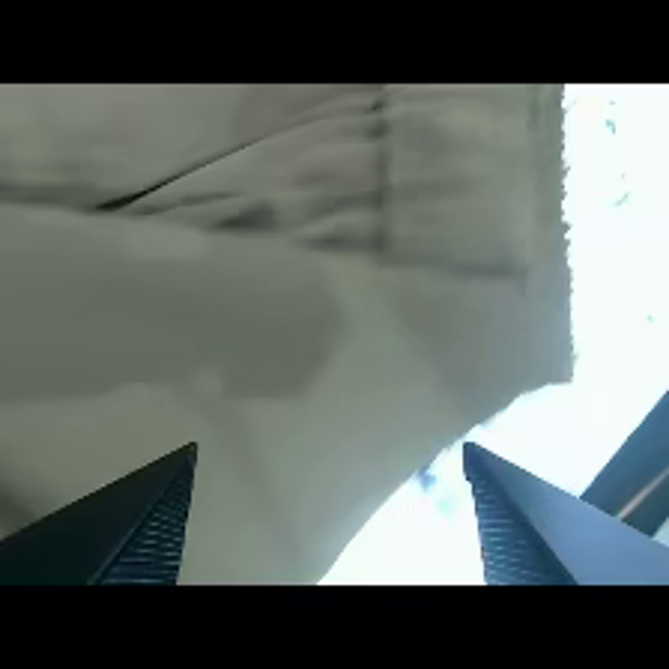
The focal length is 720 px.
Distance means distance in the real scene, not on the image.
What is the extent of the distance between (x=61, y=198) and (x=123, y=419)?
83mm

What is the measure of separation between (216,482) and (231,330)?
0.06 m

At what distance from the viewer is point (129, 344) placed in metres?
0.26

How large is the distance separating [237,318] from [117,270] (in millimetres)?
47

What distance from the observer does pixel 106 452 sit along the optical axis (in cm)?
26.1

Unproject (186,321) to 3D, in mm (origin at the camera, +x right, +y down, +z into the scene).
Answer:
(-46, -10, 265)

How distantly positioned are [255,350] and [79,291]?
0.221ft

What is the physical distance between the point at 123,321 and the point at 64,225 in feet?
0.13

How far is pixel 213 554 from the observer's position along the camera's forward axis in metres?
0.27

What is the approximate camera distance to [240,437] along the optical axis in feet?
0.88

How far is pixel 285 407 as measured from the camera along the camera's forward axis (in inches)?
10.72

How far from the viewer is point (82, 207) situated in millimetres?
260

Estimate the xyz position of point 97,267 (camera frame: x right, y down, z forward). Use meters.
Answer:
(-0.078, -0.029, 0.260)

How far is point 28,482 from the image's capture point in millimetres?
258

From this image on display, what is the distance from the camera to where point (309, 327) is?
0.899ft

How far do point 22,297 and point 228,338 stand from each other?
0.245 feet

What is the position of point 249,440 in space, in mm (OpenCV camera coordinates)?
(-24, 35, 270)

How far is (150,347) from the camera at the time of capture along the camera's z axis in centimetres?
26.3
